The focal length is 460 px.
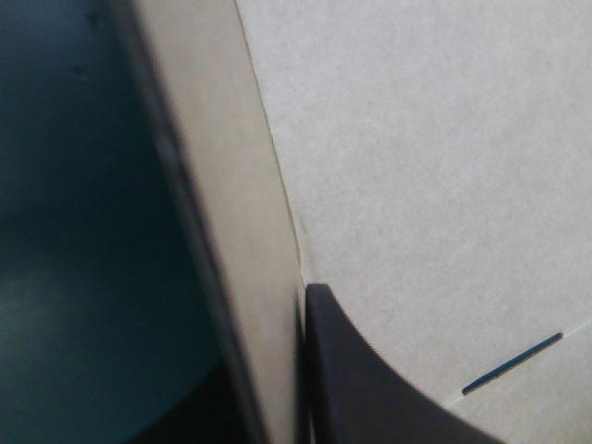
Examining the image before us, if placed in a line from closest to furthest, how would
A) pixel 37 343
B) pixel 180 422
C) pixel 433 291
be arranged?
pixel 180 422 → pixel 37 343 → pixel 433 291

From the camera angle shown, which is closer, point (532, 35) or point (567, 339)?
point (532, 35)

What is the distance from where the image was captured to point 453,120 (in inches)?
7.06

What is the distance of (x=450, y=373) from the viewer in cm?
21.9

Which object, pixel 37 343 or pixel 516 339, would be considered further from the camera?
pixel 516 339

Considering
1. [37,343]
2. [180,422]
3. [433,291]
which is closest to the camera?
[180,422]

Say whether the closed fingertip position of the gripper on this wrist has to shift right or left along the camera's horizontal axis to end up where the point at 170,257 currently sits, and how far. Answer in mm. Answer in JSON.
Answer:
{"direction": "left", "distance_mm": 43}

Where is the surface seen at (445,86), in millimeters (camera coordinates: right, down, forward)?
(58, -43, 174)

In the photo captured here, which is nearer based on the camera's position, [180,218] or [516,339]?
[180,218]

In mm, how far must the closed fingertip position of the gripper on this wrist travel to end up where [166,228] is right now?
59

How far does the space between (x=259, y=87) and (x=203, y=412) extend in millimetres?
109

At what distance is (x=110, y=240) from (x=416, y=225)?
0.12m

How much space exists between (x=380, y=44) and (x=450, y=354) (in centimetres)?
14.4

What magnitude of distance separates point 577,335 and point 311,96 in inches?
7.64

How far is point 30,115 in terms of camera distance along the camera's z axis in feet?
0.43

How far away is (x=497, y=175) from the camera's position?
19.4cm

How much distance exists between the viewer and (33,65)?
0.422ft

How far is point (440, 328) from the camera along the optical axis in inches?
8.23

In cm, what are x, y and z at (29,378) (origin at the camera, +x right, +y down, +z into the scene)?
(-8.7, 5.9, 15.3)

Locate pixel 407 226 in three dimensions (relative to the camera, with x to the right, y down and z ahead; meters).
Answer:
(0.047, 0.011, 0.187)

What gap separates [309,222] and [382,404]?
10.7cm

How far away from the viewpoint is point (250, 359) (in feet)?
0.27

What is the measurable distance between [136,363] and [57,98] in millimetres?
93

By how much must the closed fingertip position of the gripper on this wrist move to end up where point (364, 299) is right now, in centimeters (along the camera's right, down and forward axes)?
(2.8, 1.0, 7.0)

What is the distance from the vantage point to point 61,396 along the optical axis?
0.16 m

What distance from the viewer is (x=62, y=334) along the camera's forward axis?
0.15 metres

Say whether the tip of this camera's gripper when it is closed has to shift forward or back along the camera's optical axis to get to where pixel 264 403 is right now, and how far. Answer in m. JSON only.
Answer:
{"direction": "back", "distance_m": 0.052}
